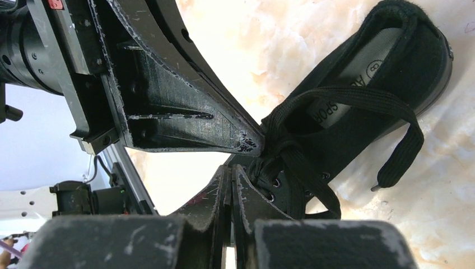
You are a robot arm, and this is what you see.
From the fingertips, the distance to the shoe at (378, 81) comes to nine centimetres.
